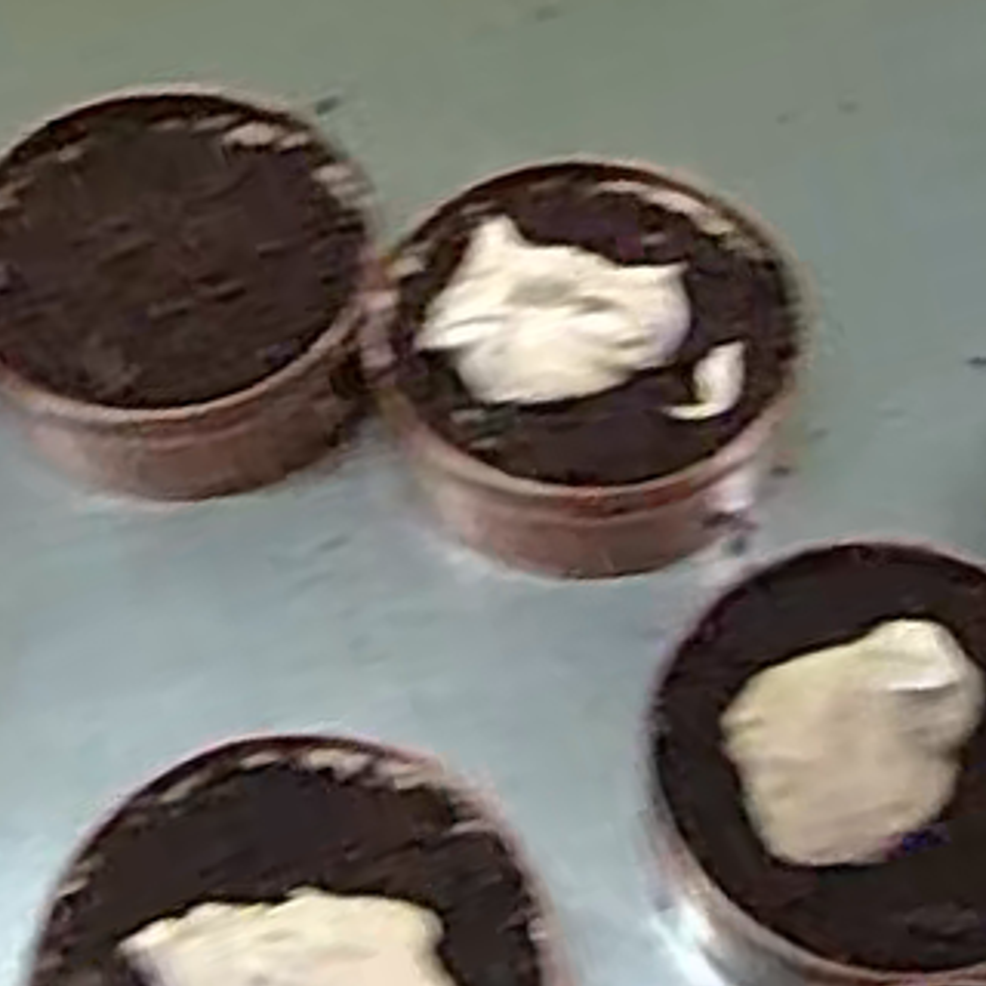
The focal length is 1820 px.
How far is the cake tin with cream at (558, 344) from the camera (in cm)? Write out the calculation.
Edge pixels: (364, 366), (799, 366)
Real span ≈ 15.7 cm
Span in pixels = 799 - 364 = 435 px
Depth = focal length × real span / span in pixels = 1820 × 15.7 / 435 = 65.7 cm
